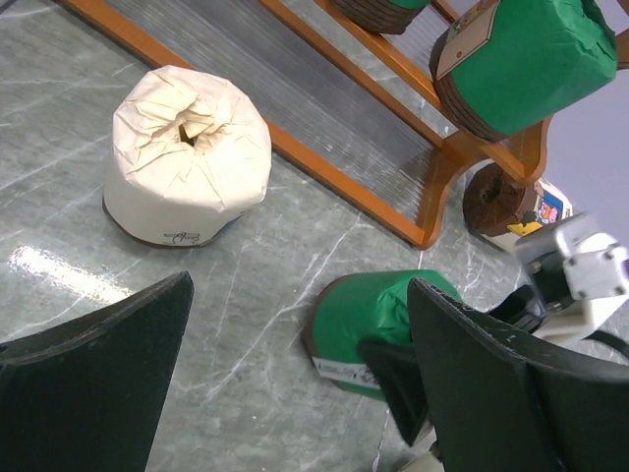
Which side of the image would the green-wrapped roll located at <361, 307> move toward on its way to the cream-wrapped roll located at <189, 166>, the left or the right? Left.
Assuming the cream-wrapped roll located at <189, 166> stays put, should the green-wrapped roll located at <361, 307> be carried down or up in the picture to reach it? Up.
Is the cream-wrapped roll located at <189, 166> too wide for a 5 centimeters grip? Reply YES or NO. YES.
